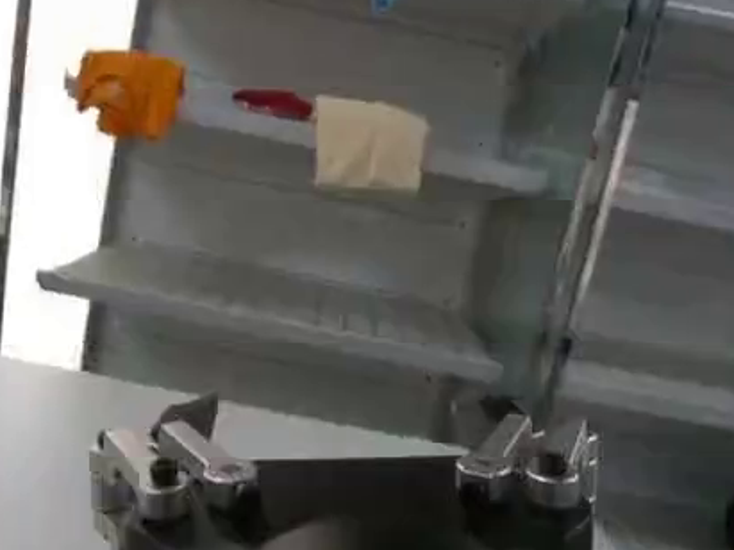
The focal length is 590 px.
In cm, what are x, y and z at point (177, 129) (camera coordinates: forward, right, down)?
(140.6, -46.1, -35.2)

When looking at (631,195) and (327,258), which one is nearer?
(631,195)

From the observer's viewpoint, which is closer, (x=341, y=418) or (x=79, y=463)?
(x=79, y=463)

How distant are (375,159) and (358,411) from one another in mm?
715

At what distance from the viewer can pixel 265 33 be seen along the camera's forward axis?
55.16 inches

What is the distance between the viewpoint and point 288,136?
42.22 inches

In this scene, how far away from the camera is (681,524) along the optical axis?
1.482 metres

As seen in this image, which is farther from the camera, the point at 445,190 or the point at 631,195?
the point at 445,190

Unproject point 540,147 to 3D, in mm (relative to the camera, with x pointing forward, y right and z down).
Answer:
(1218, 345, -256)

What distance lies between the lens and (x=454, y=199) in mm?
1449

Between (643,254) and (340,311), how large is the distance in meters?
0.748

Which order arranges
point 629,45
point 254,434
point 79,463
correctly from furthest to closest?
point 629,45, point 254,434, point 79,463

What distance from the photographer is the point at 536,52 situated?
1358 millimetres

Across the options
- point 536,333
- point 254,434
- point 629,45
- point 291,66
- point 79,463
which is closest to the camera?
point 79,463

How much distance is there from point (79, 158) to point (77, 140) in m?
0.049

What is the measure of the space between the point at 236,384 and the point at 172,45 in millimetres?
853

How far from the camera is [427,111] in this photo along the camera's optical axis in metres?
1.445

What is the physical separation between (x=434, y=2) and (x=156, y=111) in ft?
2.018

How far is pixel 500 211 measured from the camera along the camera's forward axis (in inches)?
55.87

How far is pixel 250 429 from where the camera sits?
0.535 m

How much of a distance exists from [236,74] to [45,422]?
113.1cm

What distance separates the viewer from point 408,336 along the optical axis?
46.70 inches

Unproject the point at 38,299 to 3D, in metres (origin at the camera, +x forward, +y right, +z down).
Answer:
(1.699, -0.987, 0.072)
